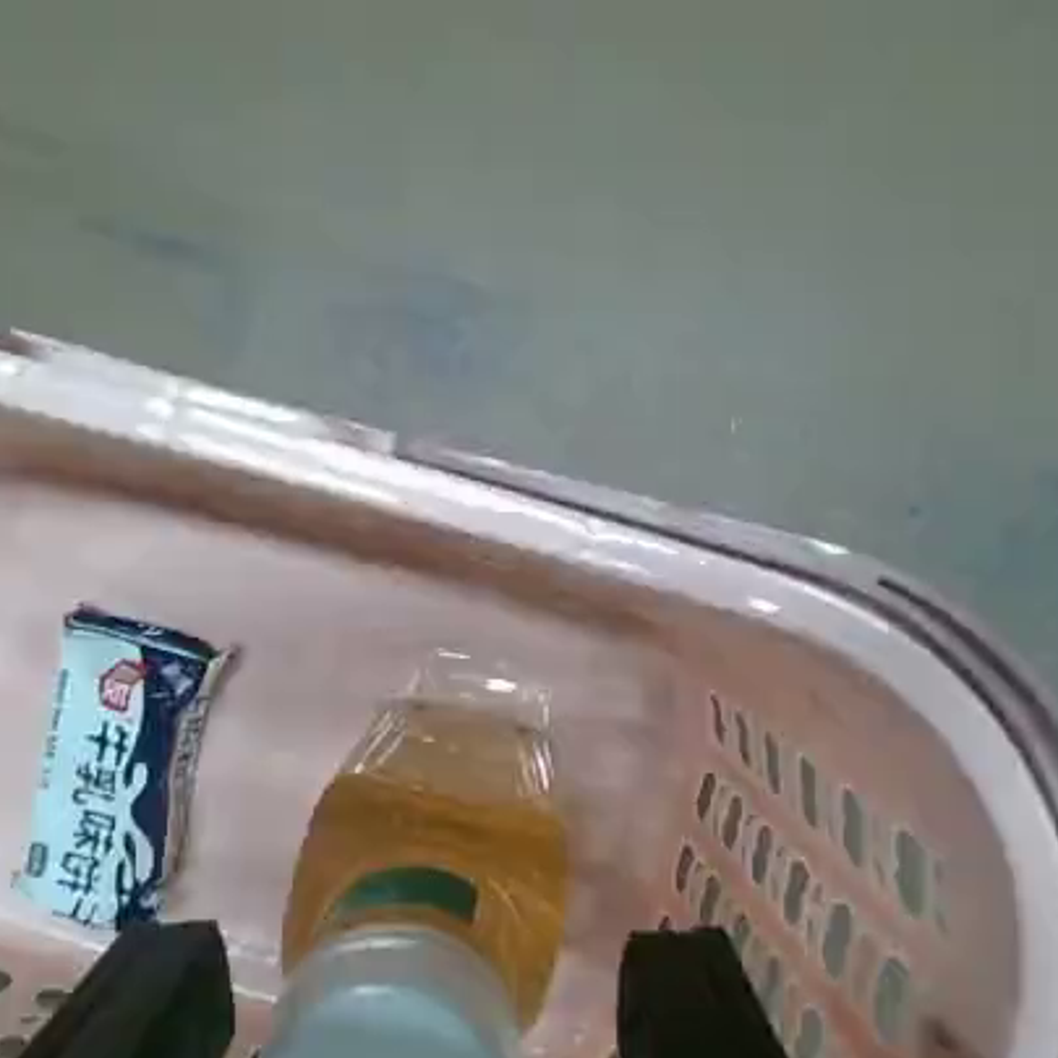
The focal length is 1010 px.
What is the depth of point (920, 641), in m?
0.13
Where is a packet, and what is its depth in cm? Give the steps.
Position in the image: (118, 774)
Opposite edges: (74, 920), (152, 624)
Apparent size = sqrt((152 - 74)^2 + (920 - 624)^2) = 306 px
True size ≈ 8.8 cm
Distance from the camera = focal length * true size / apparent size = 1010 * 8.8 / 306 = 29.0 cm
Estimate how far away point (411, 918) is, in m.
0.17
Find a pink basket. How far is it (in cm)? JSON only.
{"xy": [834, 785], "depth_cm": 19.8}
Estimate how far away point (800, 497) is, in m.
0.30
